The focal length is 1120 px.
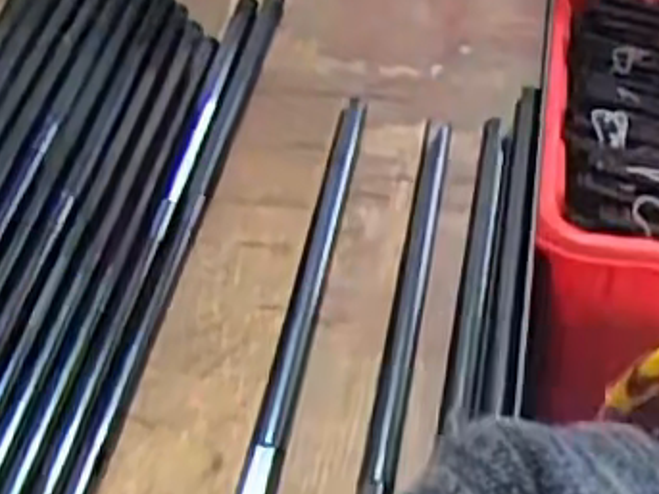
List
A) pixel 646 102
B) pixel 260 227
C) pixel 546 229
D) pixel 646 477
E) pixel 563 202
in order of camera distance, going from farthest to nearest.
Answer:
pixel 646 102 → pixel 563 202 → pixel 546 229 → pixel 260 227 → pixel 646 477

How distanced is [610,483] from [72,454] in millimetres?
208

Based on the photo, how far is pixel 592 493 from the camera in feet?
0.715

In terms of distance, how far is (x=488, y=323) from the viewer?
0.447m

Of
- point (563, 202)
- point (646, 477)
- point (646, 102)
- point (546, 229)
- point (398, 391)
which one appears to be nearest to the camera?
point (646, 477)

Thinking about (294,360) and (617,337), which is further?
(617,337)

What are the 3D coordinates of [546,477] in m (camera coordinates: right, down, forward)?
(0.044, 0.046, 0.222)

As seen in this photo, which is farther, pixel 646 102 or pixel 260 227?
pixel 646 102

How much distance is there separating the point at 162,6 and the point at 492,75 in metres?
0.168

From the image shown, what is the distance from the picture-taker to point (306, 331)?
41.9 centimetres

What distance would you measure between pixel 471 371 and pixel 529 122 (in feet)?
0.442

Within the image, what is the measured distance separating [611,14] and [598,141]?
0.214 m

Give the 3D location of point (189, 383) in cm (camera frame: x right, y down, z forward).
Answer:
(-4.9, 4.8, 40.0)

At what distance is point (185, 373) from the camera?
0.404 meters

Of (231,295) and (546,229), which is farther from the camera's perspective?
(546,229)

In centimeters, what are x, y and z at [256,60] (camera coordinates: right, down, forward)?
(-3.5, -9.1, 54.9)

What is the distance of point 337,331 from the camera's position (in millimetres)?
416

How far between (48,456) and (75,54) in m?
0.220

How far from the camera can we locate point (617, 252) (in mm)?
806

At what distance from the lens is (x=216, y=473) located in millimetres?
370

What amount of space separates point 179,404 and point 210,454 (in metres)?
0.025

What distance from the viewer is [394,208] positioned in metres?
0.463

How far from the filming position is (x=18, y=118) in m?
0.473
